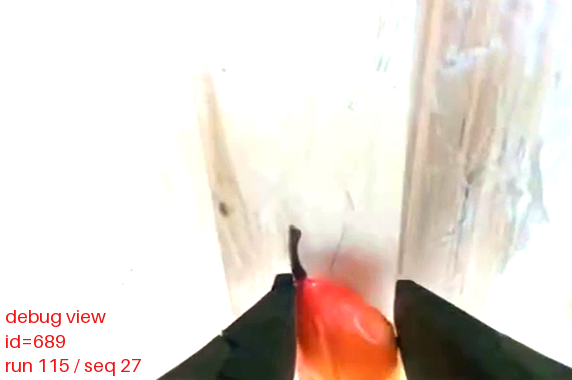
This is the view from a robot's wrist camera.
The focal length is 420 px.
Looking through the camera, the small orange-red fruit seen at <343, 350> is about 3.9 in away.
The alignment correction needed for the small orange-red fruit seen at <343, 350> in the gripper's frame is 0.0 in to the left and 0.3 in down.
